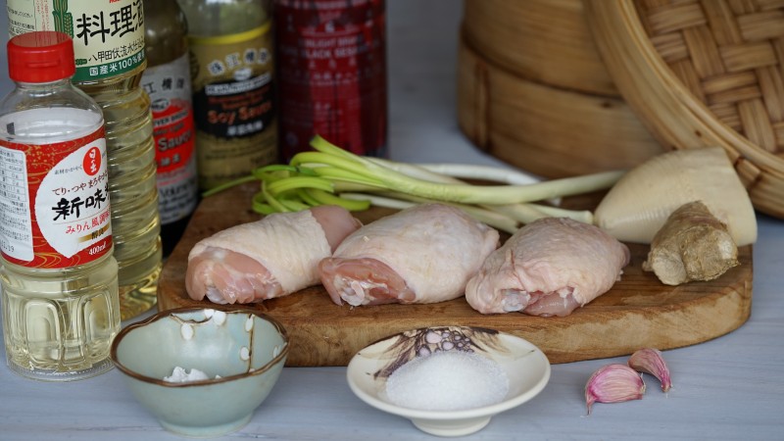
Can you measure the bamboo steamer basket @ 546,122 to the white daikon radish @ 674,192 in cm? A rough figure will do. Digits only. 16
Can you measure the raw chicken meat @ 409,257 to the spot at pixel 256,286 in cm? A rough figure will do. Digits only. 9
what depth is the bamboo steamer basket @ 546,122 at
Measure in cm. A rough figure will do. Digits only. 122
